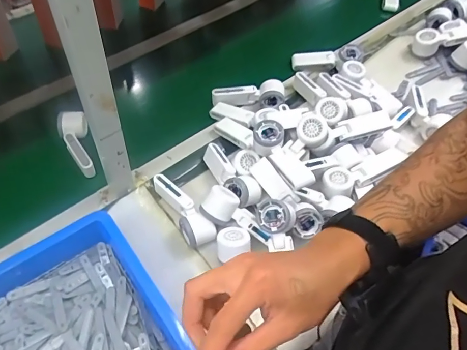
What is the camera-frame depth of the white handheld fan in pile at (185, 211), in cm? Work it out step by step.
Edge pixels: (161, 173), (205, 244)
Real span across the view: about 16.2 cm
Apparent span = sqrt((205 - 161)^2 + (244 - 173)^2) = 84 px
Focal length: about 390 px
Distance = focal length * real span / apparent span = 390 * 16.2 / 84 = 75.2 cm
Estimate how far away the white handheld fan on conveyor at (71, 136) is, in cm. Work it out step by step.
Edge pixels: (75, 111), (86, 177)
Real span across the view: about 14.7 cm
Apparent span = sqrt((86 - 75)^2 + (177 - 111)^2) = 67 px
Distance = focal length * real span / apparent span = 390 * 14.7 / 67 = 85.6 cm
